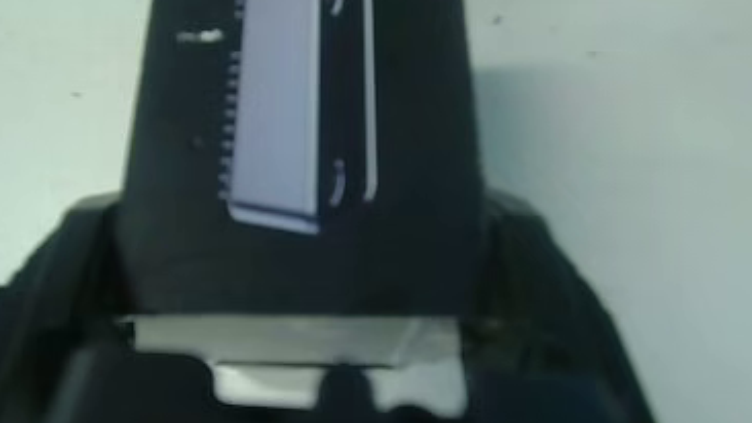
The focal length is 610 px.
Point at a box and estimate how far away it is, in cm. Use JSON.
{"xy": [303, 161], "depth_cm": 9.8}
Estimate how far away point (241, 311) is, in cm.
9.0
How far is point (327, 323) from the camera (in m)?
0.091
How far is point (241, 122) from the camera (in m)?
0.101
